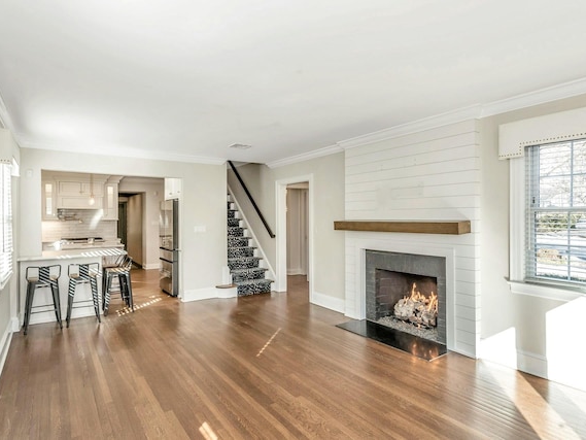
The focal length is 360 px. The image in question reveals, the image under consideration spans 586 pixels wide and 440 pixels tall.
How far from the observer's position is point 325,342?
4024 millimetres

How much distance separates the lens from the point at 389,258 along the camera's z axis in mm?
4510

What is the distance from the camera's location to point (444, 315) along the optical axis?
3.90 m

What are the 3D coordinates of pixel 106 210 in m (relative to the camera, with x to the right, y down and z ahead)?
(-4.35, -0.22, 8.39)

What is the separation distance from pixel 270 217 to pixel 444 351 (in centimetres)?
413

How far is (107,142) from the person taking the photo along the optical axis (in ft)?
16.4

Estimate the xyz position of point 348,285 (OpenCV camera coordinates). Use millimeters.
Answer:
(791, 938, 5122)

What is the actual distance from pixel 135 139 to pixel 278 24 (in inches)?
136

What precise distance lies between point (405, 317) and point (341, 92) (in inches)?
120

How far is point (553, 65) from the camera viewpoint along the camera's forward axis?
2583 mm

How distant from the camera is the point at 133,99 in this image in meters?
3.23

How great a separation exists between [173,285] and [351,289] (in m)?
3.26

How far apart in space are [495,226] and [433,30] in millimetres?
2163

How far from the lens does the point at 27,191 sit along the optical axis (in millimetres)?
4803

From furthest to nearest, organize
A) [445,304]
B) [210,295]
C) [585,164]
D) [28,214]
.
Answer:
1. [210,295]
2. [28,214]
3. [445,304]
4. [585,164]

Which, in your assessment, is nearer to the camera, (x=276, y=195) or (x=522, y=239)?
(x=522, y=239)

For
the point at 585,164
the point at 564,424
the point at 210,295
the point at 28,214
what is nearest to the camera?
the point at 564,424

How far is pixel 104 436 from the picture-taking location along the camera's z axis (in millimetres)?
2324

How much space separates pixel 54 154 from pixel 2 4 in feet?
12.2

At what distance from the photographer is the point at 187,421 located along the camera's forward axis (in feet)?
8.13

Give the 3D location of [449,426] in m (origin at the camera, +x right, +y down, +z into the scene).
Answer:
(1.04, 1.37, 2.40)

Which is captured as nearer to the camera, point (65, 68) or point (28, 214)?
point (65, 68)

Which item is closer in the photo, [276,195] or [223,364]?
[223,364]
